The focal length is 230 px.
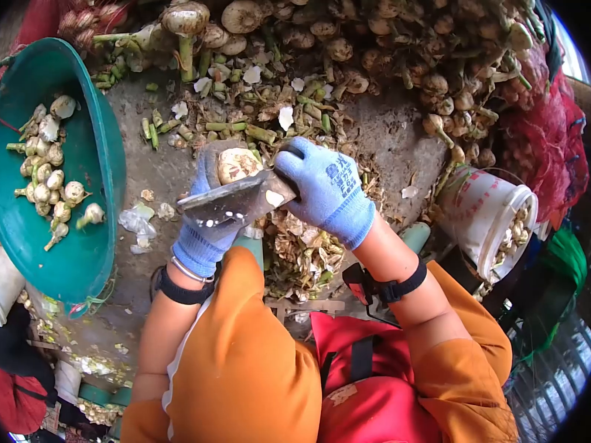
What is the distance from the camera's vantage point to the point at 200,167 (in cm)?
21.4

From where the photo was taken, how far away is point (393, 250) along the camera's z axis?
0.865ft

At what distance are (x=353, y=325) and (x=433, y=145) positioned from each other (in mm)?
467

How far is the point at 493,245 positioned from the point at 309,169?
0.44 meters

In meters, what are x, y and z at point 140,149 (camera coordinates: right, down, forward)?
(-0.312, -0.148, 0.364)

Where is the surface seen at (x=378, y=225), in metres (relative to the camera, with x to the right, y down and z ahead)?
(0.103, 0.005, 0.268)

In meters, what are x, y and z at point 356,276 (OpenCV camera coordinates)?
(0.090, 0.079, 0.314)

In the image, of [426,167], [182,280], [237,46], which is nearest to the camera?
[182,280]

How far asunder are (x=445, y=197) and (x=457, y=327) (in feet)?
1.30

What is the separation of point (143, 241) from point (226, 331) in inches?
15.77

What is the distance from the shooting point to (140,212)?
416 mm

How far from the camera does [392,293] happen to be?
27.6cm

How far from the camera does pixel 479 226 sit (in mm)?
397

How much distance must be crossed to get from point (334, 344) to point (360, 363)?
0.07 meters

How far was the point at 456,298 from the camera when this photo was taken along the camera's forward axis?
1.208 feet

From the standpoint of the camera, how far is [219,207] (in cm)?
18.2

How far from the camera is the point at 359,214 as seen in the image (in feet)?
0.84

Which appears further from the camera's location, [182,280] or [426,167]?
[426,167]

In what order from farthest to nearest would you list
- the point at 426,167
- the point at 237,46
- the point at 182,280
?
the point at 426,167, the point at 237,46, the point at 182,280

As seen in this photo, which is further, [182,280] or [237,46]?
[237,46]

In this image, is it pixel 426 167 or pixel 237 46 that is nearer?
pixel 237 46

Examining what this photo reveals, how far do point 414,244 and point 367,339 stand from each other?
1.125 feet

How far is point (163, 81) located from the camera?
12.40 inches
